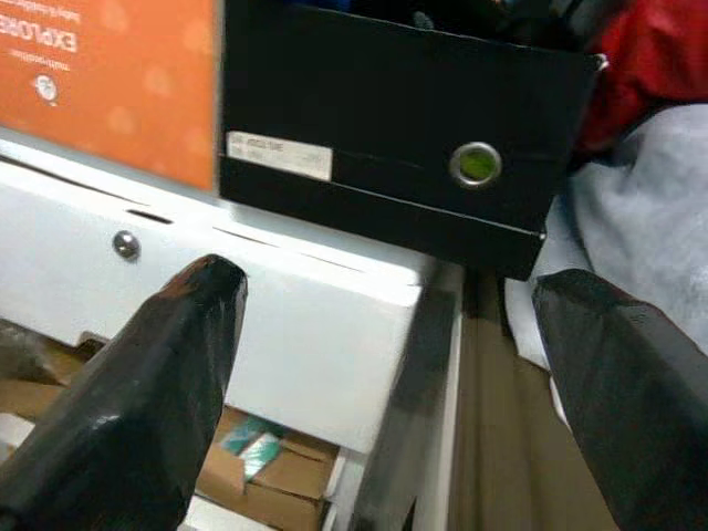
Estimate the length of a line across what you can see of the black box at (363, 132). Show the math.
Actual size: about 18.5 cm
Edges: (223, 107), (565, 168)
Size in pixels = sqrt((565 - 223)^2 + (168 - 107)^2) = 347 px
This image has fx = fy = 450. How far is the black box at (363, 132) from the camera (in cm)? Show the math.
Depth = focal length * actual size / size in pixels = 450 * 18.5 / 347 = 24.0 cm
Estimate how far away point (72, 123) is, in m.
0.312
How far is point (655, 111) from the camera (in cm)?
31.2
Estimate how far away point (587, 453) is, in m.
0.080
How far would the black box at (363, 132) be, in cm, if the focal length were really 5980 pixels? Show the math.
Depth = focal length * actual size / size in pixels = 5980 * 18.5 / 347 = 318.8 cm
